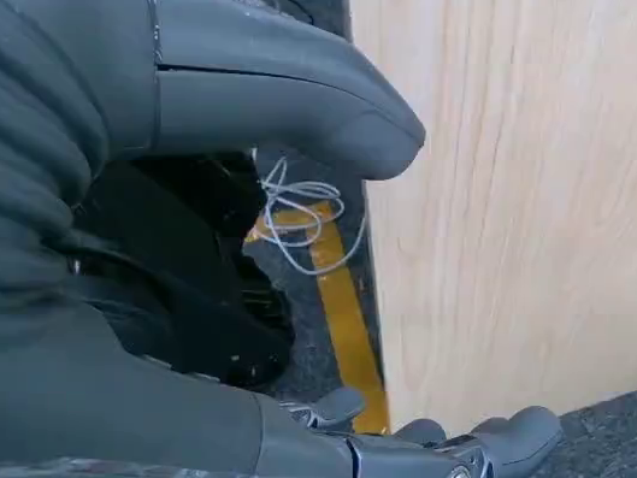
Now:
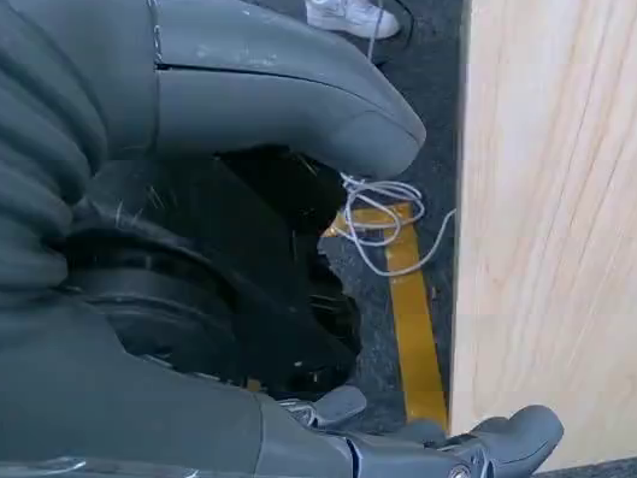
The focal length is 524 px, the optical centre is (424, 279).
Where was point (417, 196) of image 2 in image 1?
[336, 194]
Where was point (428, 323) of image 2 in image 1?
[358, 315]
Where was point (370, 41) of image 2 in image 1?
hidden
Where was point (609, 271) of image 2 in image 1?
[510, 237]
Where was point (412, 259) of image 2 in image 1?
[337, 255]
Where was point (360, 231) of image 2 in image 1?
[282, 234]
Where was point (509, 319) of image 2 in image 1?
[427, 291]
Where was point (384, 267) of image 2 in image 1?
[310, 266]
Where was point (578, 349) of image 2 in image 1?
[494, 314]
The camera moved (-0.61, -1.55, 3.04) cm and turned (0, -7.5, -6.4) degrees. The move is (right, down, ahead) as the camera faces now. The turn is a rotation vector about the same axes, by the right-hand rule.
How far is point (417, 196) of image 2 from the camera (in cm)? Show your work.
In image 1: (336, 194)
Lens distortion: small
Corrected for the turn = (336, 194) rotated by (0, 7.5, 6.4) degrees = (415, 190)
Shift in y = 190 - 196 = -6 px, too small to triangulate
Depth by eye ≈ 93.6 cm
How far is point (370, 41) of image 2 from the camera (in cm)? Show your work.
In image 1: hidden, so can't triangulate
Depth by eye ≈ 116.7 cm
